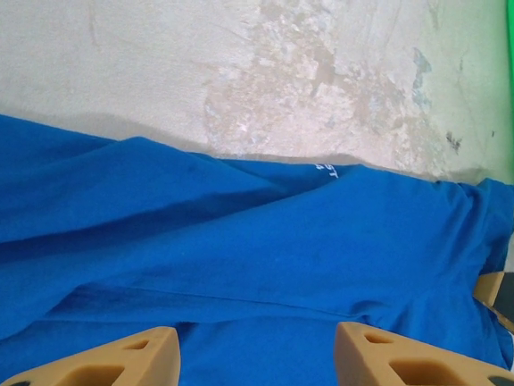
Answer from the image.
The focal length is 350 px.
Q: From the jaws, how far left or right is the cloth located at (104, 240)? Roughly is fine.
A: 72 mm left
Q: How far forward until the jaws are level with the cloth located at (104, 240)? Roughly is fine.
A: roughly 76 mm
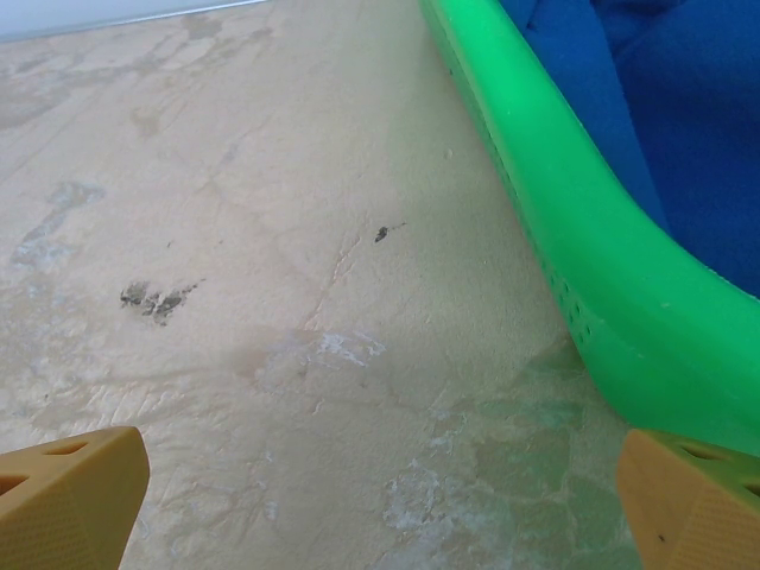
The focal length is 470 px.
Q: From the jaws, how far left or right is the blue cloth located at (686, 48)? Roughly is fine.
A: 97 mm right
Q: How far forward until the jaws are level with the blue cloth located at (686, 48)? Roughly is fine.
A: roughly 98 mm
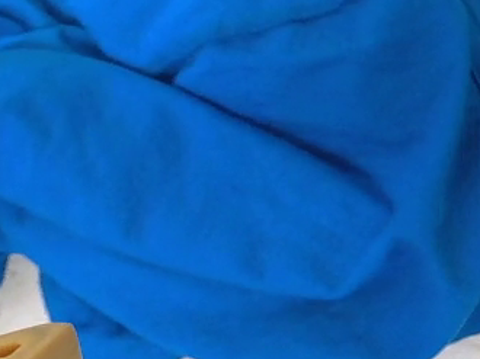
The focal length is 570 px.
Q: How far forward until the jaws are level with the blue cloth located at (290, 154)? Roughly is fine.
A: roughly 130 mm
